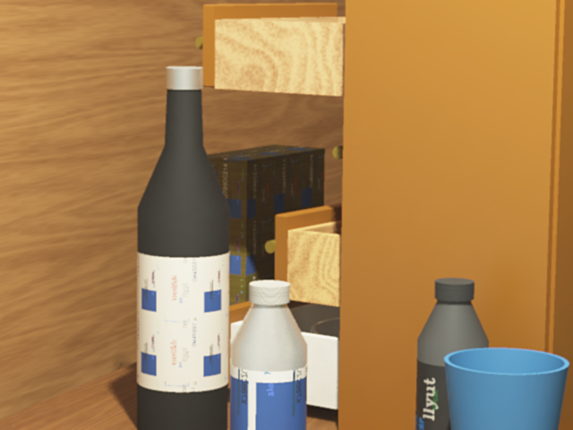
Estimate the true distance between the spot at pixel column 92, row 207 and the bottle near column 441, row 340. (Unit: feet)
around 1.7 ft

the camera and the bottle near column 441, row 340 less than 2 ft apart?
no

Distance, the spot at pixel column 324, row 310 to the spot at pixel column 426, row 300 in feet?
around 0.9 ft

